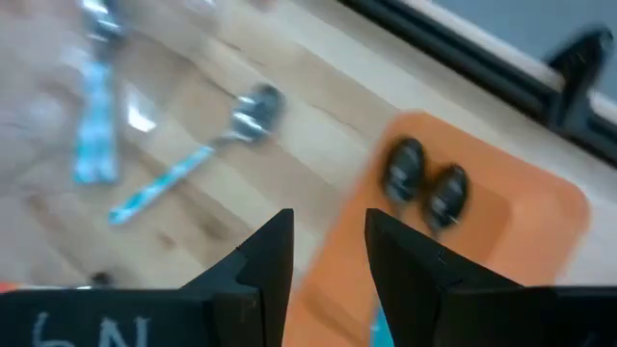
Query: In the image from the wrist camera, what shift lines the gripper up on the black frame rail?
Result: right: 6.9 in; up: 0.7 in
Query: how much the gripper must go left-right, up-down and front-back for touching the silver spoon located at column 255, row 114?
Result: left: 2.2 in; up: 0.2 in; forward: 6.9 in
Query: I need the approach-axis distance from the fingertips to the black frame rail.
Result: 5.3 in
